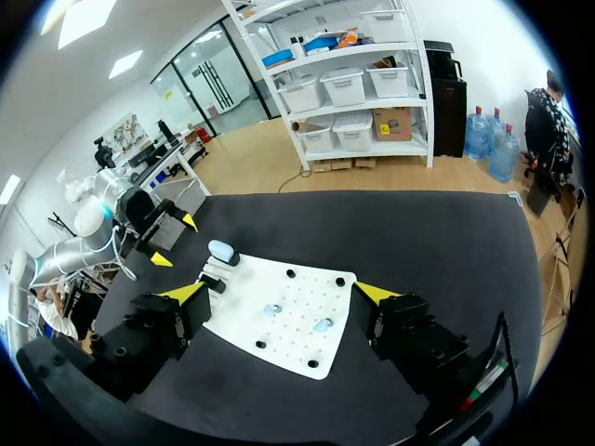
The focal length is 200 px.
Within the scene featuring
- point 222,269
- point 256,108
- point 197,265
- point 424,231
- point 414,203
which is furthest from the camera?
point 256,108

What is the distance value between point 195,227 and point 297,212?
20.9 centimetres

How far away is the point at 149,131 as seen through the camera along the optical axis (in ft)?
11.234

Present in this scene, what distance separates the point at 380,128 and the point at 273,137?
5.734ft

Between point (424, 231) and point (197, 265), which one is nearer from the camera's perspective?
point (424, 231)

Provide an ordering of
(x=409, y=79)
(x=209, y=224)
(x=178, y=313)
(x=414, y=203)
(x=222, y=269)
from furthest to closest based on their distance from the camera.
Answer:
(x=409, y=79) > (x=209, y=224) > (x=222, y=269) > (x=414, y=203) > (x=178, y=313)

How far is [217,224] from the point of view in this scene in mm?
484

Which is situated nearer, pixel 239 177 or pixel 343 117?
pixel 343 117

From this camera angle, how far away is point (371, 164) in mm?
1488

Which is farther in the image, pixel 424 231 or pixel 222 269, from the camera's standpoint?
pixel 222 269

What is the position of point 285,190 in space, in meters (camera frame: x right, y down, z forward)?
(0.000, -0.243, 1.767)

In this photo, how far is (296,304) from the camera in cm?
26.6

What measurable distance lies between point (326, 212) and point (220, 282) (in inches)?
9.16

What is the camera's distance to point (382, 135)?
4.546 ft

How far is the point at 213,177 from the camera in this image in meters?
2.616

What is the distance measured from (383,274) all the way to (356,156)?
1437 mm

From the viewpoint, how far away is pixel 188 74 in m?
2.974

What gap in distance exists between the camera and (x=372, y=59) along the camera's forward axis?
1.112 m

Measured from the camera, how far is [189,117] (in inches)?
153.30

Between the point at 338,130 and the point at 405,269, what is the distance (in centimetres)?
137.0

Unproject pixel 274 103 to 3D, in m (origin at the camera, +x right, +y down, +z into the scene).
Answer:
(-0.207, -2.100, 3.211)

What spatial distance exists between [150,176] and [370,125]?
1.884m

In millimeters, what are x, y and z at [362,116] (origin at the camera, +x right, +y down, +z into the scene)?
(623, -823, 1375)
